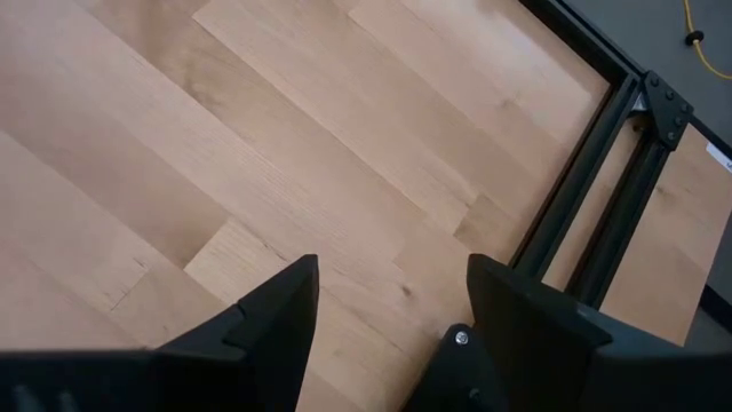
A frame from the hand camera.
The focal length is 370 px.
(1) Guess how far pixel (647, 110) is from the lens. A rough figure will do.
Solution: 36 centimetres
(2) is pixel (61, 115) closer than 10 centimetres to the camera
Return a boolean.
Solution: false
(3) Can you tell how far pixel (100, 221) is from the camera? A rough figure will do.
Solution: 23 centimetres
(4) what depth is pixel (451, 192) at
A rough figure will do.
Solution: 31 centimetres
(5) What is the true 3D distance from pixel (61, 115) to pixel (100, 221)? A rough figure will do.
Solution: 8 centimetres
